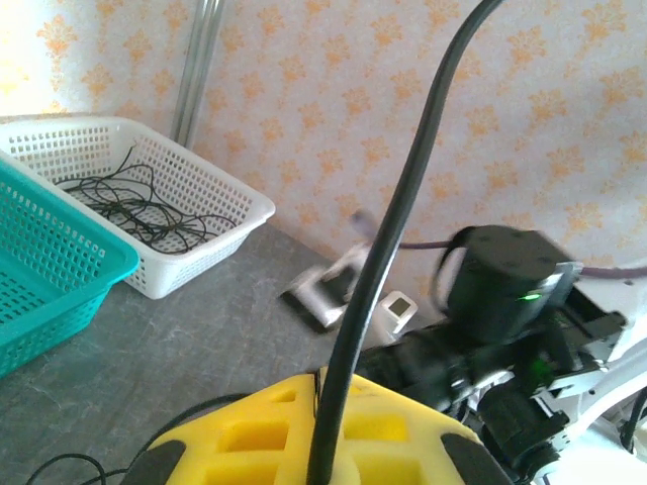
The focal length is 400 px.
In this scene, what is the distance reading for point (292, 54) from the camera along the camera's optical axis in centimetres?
73.9

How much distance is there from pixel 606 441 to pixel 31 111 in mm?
1024

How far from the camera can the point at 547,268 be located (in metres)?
0.235

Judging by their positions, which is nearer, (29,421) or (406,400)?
(406,400)

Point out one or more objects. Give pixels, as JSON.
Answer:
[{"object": "black cable", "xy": [394, 222]}]

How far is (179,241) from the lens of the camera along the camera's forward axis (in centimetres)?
63.6

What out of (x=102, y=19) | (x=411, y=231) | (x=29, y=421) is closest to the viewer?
(x=29, y=421)

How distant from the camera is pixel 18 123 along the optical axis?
22.00 inches

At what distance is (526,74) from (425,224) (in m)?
0.290

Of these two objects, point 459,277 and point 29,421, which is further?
point 29,421

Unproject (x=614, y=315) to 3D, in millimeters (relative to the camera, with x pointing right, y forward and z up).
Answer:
(223, 297, -55)

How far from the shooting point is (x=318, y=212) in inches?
32.55

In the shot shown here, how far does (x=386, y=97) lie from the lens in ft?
2.289

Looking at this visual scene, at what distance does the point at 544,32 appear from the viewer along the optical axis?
1.900 ft

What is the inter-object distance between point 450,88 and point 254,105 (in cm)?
38.2

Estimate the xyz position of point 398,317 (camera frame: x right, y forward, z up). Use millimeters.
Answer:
(135, 669, -125)

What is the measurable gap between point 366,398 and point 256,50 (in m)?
0.808

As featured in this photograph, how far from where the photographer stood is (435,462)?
56 mm
